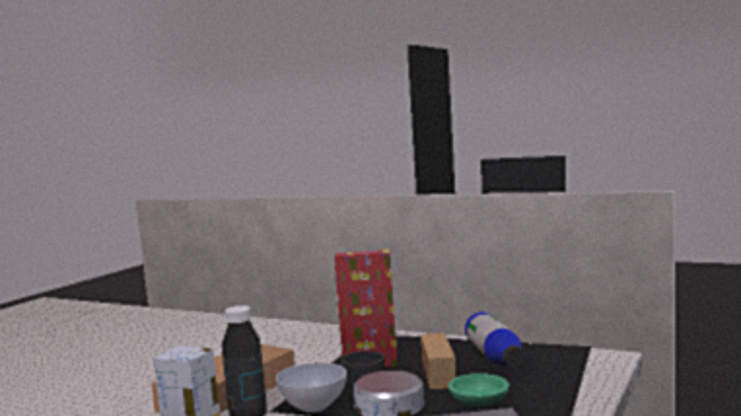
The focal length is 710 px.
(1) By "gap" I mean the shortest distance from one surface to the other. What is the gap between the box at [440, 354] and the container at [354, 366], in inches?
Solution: approx. 2.2 inches
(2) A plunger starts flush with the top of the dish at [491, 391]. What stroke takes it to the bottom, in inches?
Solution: approx. 0.7 inches
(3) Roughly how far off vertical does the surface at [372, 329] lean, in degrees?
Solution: approx. 0 deg
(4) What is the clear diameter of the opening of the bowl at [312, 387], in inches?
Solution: approx. 3.4 inches
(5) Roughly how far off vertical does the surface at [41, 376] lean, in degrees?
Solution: approx. 90 deg
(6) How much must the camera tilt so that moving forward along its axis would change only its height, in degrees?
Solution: approx. 83 deg
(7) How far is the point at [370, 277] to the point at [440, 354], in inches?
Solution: approx. 6.0 inches
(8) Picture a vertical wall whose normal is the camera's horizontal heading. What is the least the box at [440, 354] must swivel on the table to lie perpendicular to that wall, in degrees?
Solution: approx. 1 deg
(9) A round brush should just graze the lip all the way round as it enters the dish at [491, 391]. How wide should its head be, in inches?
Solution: approx. 2.5 inches
